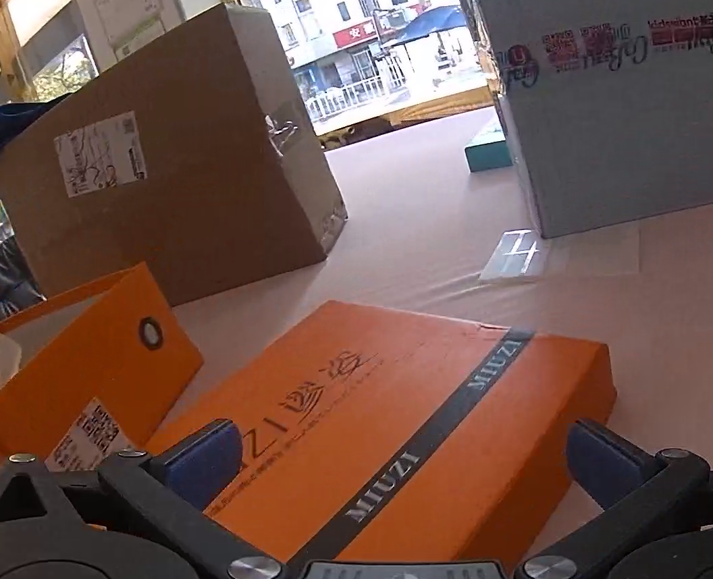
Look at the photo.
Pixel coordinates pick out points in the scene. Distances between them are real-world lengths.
how far is it the spot at <436, 39> to the spot at <174, 156>
Answer:
about 3.309 m
how far is it the spot at <82, 158> to the spot at <255, 109>
Answer:
about 0.235 m
how far is it the spot at <9, 93> to the spot at <186, 548>
Answer:
about 3.612 m
Which is the far one, the spot at <174, 156> or the spot at <186, 548>?
Answer:
the spot at <174, 156>
Distance of the spot at <436, 39> from camera < 1 m? (yes/no)
Answer:
no
Which is farther from the spot the photo was taken from, the spot at <559, 257> or the spot at <9, 93>?
Answer:
the spot at <9, 93>
depth from camera for the spot at <255, 109>
Answer:
about 0.467 m
